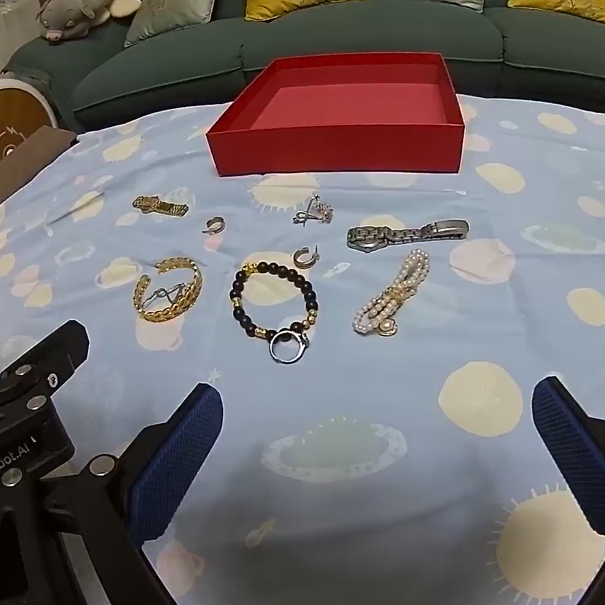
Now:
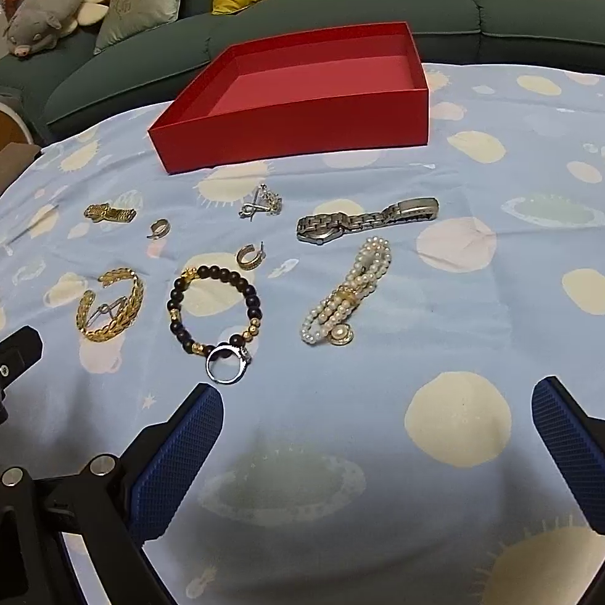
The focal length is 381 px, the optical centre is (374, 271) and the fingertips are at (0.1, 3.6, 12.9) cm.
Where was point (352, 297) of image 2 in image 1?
[398, 297]
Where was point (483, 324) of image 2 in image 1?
[502, 327]
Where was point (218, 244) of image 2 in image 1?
[275, 244]
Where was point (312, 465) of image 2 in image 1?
[363, 431]
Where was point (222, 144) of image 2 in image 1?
[274, 155]
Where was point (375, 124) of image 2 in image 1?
[414, 151]
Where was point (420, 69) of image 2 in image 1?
[454, 103]
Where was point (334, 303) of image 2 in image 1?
[384, 301]
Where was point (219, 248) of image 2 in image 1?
[276, 248]
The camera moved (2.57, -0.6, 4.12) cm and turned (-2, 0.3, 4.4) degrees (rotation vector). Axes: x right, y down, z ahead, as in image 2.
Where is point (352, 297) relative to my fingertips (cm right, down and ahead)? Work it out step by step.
Match in image 1: (398, 297)
Lens distortion: small
With the camera's turn undone = (398, 297) rotated by (2, -0.3, -4.4) degrees = (397, 282)
Disparity in x = 397 - 352 = 45 px
Pixels from centre = 397 - 374 = 23 px
Depth = (focal length * move right - pixels from centre * move ahead) / disparity = (381 * 2.57 - 23 * 4.12) / 45 = (979.17 - 94.76) / 45 = 884.41 / 45 = 19.7 cm
Right of the camera = (x - centre x) * depth / focal length = (352 - 374) * 19.7 / 381 = -1.1 cm
Down from the camera = (y - centre y) * depth / focal length = (297 - 271) * 19.7 / 381 = 1.3 cm
From the fingertips = (right, down, depth) - fingertips = (-1.1, 1.3, 19.7) - (0.1, 3.6, 12.9) = (-1.2, -2.3, 6.8) cm
Would closing now pinch that exact spot? no
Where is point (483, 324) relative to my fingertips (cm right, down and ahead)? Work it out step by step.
Match in image 1: (502, 327)
Lens distortion: too large to triangulate
Depth ≈ 18.3 cm
Right of the camera ≈ 5.4 cm
Down from the camera ≈ 2.7 cm
From the fingertips = (right, down, depth) - fingertips = (5.4, 2.7, 18.3) - (0.1, 3.6, 12.9) = (5.3, -0.9, 5.4) cm
Would closing now pinch that exact spot? no
